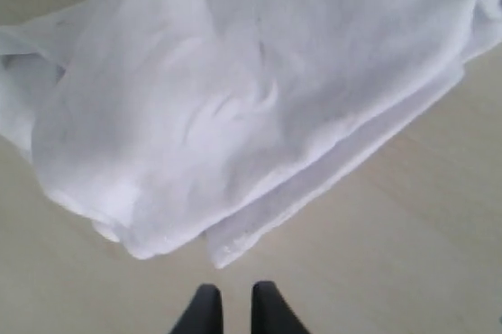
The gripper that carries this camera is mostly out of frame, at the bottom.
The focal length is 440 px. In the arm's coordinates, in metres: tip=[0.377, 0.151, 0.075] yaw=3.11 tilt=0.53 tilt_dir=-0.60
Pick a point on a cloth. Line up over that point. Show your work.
Cloth: pixel (175, 121)
Going straight down, the gripper lands at: (314, 265)
Gap right in the picture ≈ -0.059 m
Gap up in the picture ≈ 0.060 m
Picture right, in the arm's axes = (cos(yaw), sin(yaw)) = (cos(3.11), sin(3.11)) = (-1.000, 0.032)
Picture up, in the arm's axes = (-sin(yaw), cos(yaw)) = (-0.032, -1.000)
Move = gap right * picture right + gap up * picture up = -0.059 * (-1.000, 0.032) + 0.060 * (-0.032, -1.000) = (0.057, -0.062) m
Goal = tip + move = (0.377, 0.151) + (0.057, -0.062) = (0.434, 0.089) m
Length of the move = sqrt(0.057^2 + (-0.062)^2) = 0.084 m
Lined up already (within 0.02 m)? 0.084 >= 0.02, so no
